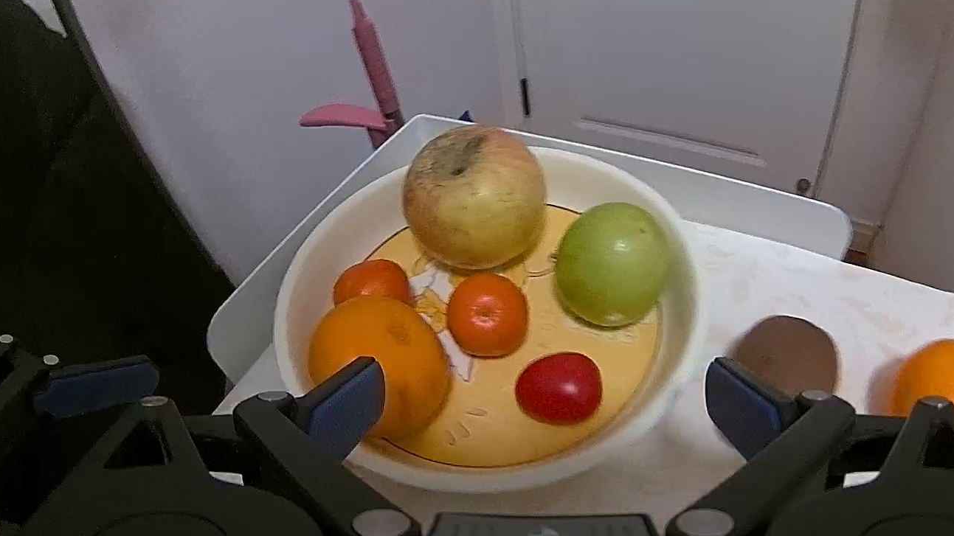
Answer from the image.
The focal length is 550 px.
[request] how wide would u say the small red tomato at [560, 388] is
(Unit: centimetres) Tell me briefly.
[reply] Just about 3.6cm.
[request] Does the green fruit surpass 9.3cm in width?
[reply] No
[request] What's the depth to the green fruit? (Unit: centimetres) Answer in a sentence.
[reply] It's 23.4cm away.
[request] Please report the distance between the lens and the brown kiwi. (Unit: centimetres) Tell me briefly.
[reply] Estimated at 21.0cm.
